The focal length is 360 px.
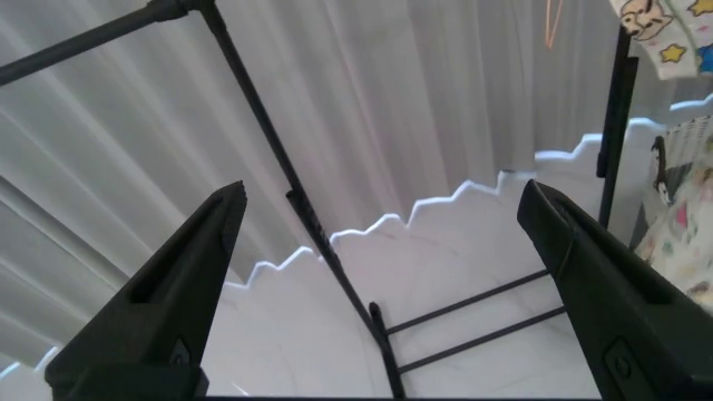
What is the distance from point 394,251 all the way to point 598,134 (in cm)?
103.8

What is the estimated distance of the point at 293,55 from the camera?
113.6 cm

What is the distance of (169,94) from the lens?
110.6cm

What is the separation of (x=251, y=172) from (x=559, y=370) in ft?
3.82

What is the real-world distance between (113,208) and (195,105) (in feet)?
1.61

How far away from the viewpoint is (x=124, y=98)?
42.83 inches

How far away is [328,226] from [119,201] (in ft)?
2.57

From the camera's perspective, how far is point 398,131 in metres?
1.37

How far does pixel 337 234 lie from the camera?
160.8 centimetres

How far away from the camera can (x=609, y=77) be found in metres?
1.40

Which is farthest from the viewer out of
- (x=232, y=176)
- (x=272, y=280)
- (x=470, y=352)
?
(x=272, y=280)

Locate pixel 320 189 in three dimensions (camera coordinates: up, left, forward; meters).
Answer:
(0.051, 0.138, 1.453)

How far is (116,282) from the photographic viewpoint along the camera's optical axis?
1445 mm

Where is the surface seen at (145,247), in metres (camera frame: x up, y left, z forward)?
(-0.174, 0.808, 1.382)

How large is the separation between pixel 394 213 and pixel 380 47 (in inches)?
27.73

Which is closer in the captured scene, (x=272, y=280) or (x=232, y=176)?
(x=232, y=176)

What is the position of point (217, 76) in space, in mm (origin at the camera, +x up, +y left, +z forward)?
(391, 423, 1109)

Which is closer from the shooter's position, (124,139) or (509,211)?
(124,139)

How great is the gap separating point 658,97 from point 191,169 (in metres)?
1.89

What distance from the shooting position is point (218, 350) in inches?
54.13

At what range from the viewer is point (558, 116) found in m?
1.47

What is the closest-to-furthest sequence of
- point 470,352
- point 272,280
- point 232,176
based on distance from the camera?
point 470,352, point 232,176, point 272,280
